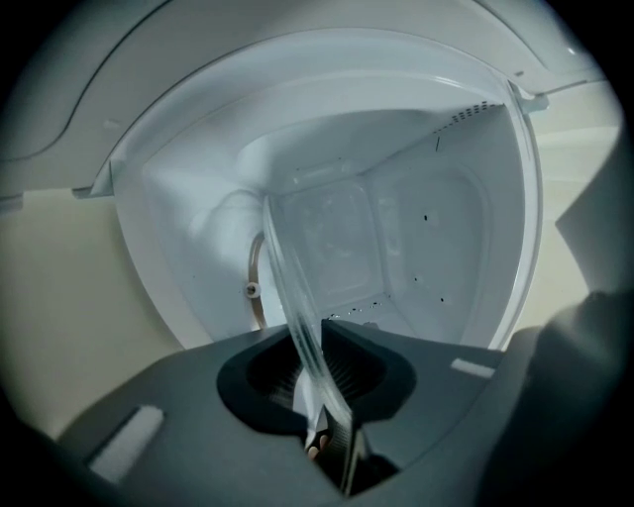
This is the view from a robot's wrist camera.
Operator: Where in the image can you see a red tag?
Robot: not found
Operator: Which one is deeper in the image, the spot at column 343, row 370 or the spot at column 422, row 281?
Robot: the spot at column 422, row 281
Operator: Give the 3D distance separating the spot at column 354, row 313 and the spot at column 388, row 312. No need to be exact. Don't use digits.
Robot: seven centimetres
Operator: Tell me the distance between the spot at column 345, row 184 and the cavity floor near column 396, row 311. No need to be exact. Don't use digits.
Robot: twenty-eight centimetres
